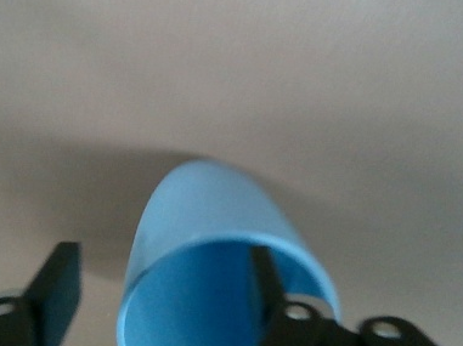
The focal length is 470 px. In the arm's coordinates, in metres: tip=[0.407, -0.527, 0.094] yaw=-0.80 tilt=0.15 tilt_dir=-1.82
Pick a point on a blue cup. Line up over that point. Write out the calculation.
Blue cup: at (207, 298)
Spot straight below the gripper: (160, 203)
Gap right in the image ≈ 0.022 m
Gap up in the image ≈ -0.048 m
Image right, in the arm's axes = (cos(yaw), sin(yaw)) = (cos(-0.80), sin(-0.80)) = (0.697, -0.717)
Image up, in the arm's axes = (-sin(yaw), cos(yaw)) = (0.717, 0.697)
Move = gap right × image right + gap up × image up = 0.022 × (0.697, -0.717) + (-0.048) × (0.717, 0.697) = (-0.019, -0.049) m
Goal = tip + move = (0.407, -0.527) + (-0.019, -0.049) = (0.388, -0.576) m
Length of the move = √((-0.019)² + (-0.049)²) = 0.053 m
Lined up before moving (within 0.02 m)? 0.053 ≥ 0.02, so no
